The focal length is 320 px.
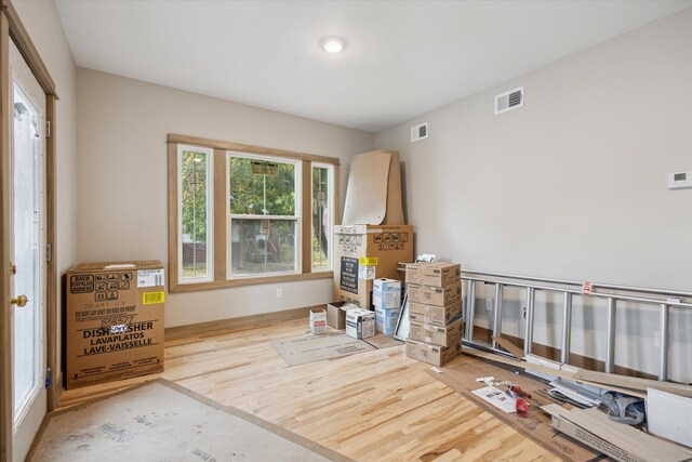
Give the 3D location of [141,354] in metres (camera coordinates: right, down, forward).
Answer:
(-1.69, 1.02, 2.67)

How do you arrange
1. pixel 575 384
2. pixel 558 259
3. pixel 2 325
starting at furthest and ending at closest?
pixel 558 259, pixel 575 384, pixel 2 325

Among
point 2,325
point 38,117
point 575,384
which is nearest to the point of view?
point 2,325

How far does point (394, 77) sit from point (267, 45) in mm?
1264

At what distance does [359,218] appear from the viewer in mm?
4375

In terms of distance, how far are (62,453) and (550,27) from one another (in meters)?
4.11

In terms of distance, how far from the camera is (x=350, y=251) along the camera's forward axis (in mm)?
4199

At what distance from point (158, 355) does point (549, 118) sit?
401cm

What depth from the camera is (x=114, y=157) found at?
3.20 m

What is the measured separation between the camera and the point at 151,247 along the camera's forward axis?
3.40 metres

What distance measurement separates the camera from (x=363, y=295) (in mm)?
3939

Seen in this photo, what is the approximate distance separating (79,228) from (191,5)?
7.33 ft

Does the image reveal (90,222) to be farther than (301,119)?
No

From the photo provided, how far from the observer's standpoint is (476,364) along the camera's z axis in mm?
2896

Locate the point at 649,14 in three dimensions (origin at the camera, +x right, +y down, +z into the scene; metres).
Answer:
(2.13, -1.52, 2.28)

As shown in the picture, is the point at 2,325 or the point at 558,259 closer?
the point at 2,325

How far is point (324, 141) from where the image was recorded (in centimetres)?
460

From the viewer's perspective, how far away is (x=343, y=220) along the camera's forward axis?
182 inches

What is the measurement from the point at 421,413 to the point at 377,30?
2.76m

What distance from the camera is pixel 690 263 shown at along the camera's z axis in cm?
220

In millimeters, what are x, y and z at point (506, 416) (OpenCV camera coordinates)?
(1036, 1193, 2092)

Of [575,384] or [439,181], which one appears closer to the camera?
[575,384]

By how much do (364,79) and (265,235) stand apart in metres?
2.20
